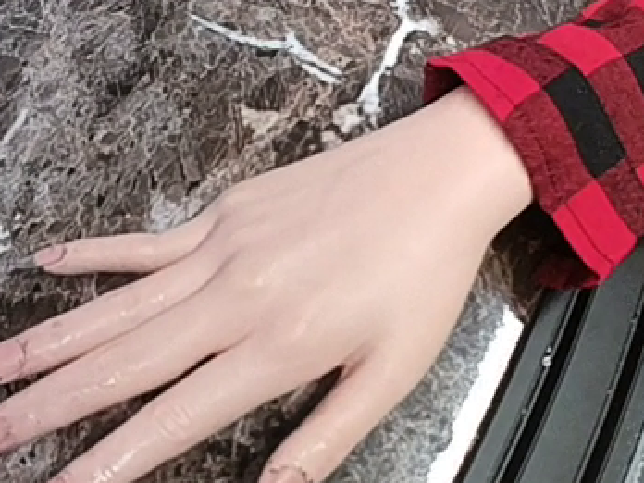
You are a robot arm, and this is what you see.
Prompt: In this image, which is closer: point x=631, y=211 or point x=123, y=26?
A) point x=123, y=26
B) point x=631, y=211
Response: B

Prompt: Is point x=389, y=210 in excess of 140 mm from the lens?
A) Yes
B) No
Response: A

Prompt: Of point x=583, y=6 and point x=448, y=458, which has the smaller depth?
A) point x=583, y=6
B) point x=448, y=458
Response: B

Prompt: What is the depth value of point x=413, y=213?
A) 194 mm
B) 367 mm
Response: A

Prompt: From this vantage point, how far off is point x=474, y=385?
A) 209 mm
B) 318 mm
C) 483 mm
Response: A

